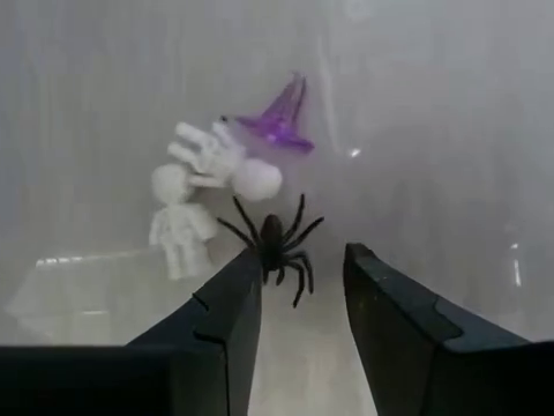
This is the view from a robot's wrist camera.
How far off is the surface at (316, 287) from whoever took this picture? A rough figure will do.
11 centimetres

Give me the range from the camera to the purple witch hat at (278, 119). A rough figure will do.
11 centimetres

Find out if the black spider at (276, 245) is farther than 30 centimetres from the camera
no

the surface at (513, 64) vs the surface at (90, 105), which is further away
the surface at (90, 105)

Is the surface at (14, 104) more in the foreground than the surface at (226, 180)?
no

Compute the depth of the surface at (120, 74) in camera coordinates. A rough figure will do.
12 centimetres

